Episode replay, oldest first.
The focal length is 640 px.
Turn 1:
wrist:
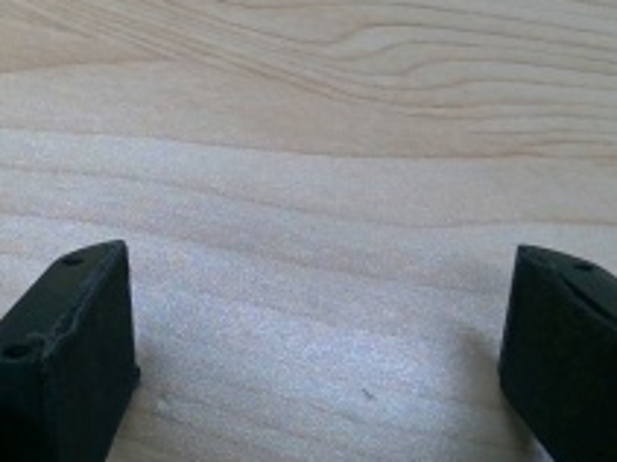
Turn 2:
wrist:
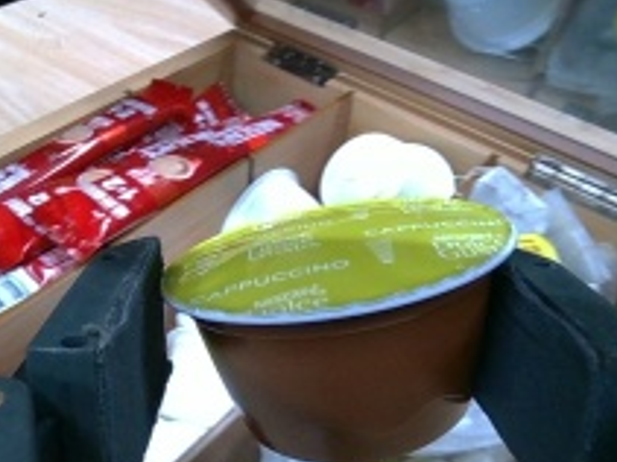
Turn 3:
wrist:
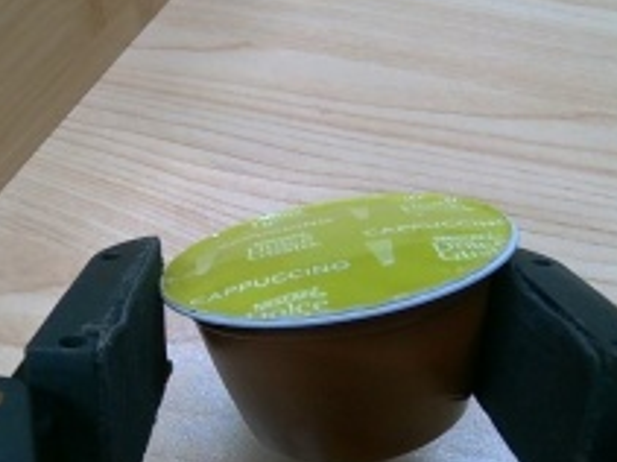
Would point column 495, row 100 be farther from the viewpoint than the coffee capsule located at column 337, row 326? yes
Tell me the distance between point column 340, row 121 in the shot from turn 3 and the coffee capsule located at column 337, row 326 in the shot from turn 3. approximately 0.121 m
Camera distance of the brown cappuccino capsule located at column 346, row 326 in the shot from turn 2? approximately 0.070 m
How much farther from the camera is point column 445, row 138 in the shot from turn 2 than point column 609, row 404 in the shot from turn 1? 0.198 m
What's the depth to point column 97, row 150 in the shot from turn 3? approximately 0.183 m
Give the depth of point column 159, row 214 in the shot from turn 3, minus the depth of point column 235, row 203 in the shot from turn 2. -0.083 m
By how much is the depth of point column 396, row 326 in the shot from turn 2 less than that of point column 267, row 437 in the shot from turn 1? 0.028 m
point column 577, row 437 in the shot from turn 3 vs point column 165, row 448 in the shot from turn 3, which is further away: point column 165, row 448 in the shot from turn 3
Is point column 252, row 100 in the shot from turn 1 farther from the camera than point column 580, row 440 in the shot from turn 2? yes
